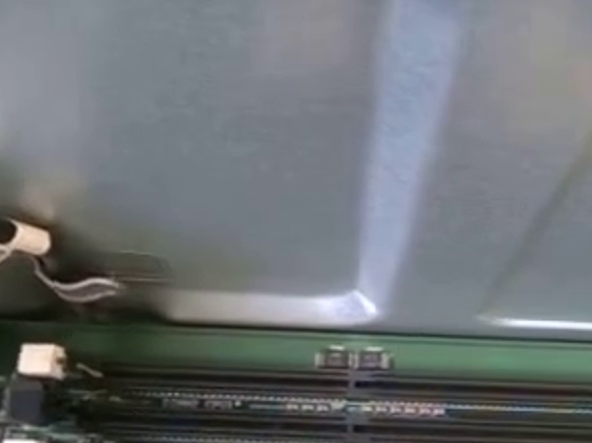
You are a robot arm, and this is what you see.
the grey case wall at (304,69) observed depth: 9.8 cm
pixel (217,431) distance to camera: 17.8 cm
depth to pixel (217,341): 18.7 cm
